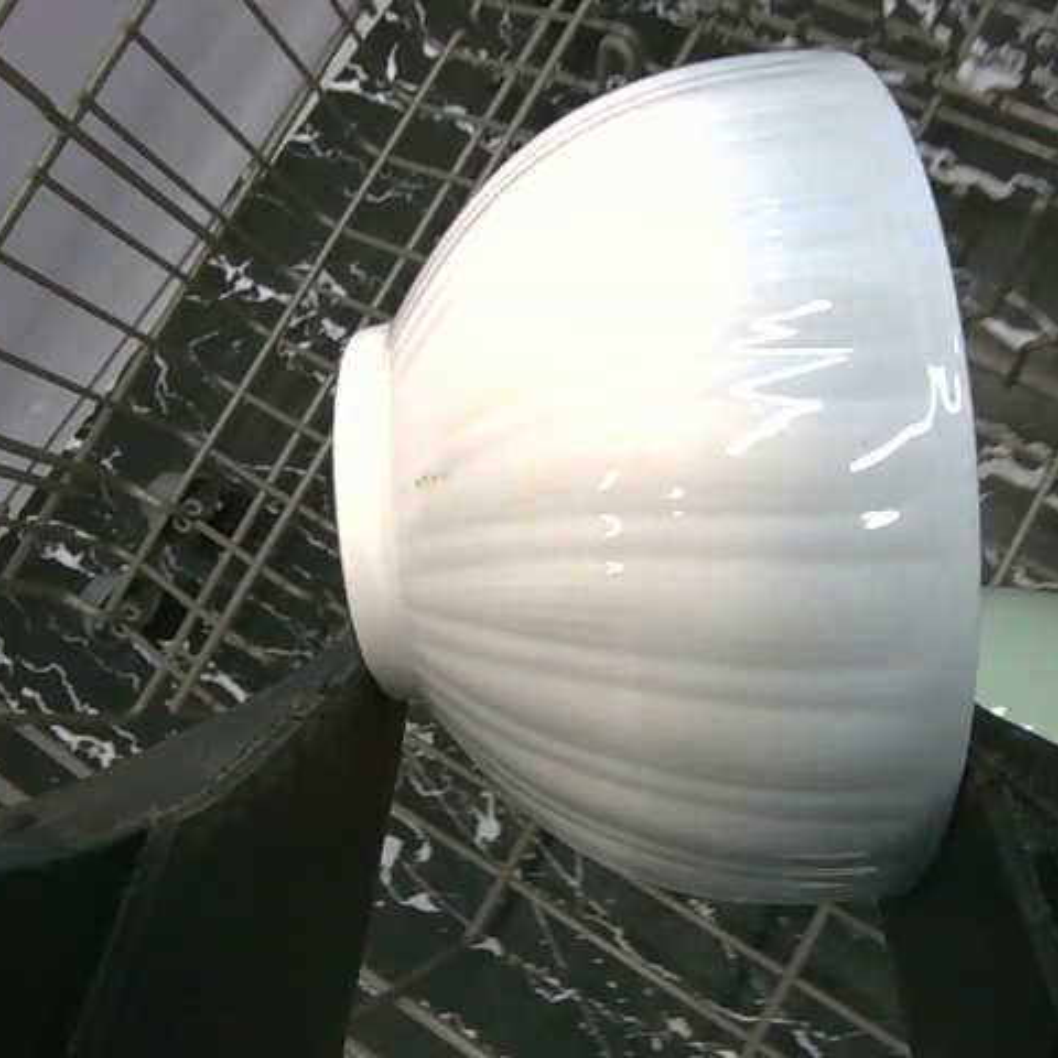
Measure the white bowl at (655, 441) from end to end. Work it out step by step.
Actual span: about 8.9 cm
Edge pixels: (625, 89), (689, 891)
Apparent span = sqrt((689 - 625)^2 + (891 - 89)^2) = 805 px
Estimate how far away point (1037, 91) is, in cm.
42.7
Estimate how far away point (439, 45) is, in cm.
48.2
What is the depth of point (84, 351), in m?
0.469
